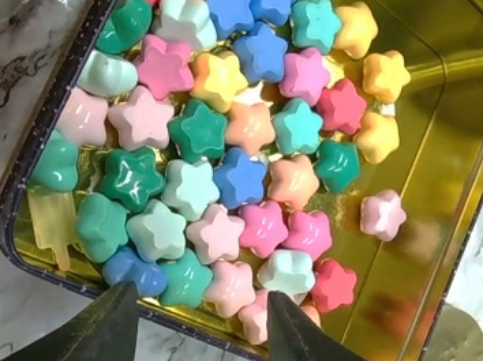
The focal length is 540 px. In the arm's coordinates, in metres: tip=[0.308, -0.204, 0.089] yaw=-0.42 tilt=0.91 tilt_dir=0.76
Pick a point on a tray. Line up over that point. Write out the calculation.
Tray: pixel (471, 59)
Where the gripper would land: (146, 282)
Offset right in the picture ≈ 0.158 m
Offset up in the picture ≈ 0.096 m
Picture right, in the arm's axes = (cos(yaw), sin(yaw)) = (cos(-0.42), sin(-0.42)) = (0.913, -0.408)
Picture up, in the arm's axes = (-sin(yaw), cos(yaw)) = (0.408, 0.913)
Move = offset right · picture right + offset up · picture up = 0.158 · (0.913, -0.408) + 0.096 · (0.408, 0.913) = (0.183, 0.023) m
New position = tip + move = (0.308, -0.204) + (0.183, 0.023) = (0.491, -0.181) m
Distance to move = √(0.183² + 0.023²) = 0.184 m
Already lined up (within 0.02 m)? 0.184 ≥ 0.02, so no
